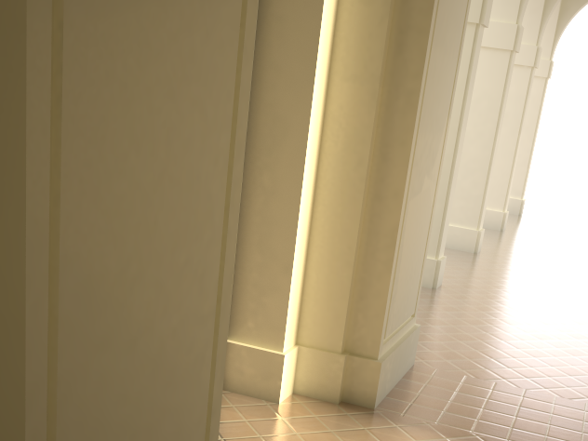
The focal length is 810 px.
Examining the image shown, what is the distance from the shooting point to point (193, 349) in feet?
11.3

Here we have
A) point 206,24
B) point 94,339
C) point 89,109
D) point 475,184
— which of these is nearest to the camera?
point 89,109

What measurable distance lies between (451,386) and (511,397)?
57 cm

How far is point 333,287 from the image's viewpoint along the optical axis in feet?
22.1

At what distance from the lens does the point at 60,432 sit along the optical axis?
2.60 meters

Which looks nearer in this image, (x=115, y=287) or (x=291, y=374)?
(x=115, y=287)

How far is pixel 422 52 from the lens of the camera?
6402 mm

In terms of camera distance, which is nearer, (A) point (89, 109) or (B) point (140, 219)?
(A) point (89, 109)

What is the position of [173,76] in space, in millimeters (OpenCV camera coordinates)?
(-406, -474, 2982)

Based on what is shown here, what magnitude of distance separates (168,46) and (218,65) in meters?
0.38

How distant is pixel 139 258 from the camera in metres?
2.92

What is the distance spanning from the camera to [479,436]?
21.0 feet

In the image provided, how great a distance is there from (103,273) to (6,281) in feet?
1.28

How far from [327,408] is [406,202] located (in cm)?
181

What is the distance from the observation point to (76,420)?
2.68 metres

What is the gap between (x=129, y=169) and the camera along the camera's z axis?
2.80m

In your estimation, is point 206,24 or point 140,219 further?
point 206,24

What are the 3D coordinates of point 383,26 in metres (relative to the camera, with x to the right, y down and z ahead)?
(0.67, -1.40, 6.39)

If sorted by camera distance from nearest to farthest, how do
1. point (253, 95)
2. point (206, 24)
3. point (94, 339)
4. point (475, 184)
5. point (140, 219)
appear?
1. point (94, 339)
2. point (140, 219)
3. point (206, 24)
4. point (253, 95)
5. point (475, 184)

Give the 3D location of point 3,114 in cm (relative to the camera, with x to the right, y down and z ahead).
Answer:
(-76, -27, 232)

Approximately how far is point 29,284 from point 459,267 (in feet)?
39.0

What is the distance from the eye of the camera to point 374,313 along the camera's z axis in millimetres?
6730

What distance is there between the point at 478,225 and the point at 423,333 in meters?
6.43
